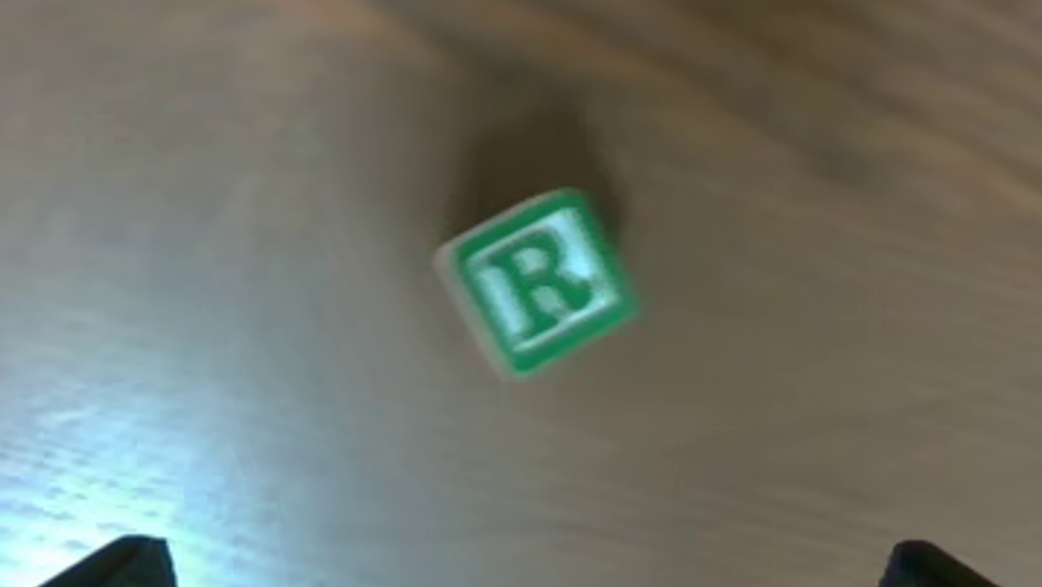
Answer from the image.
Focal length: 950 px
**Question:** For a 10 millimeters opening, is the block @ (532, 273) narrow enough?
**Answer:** No.

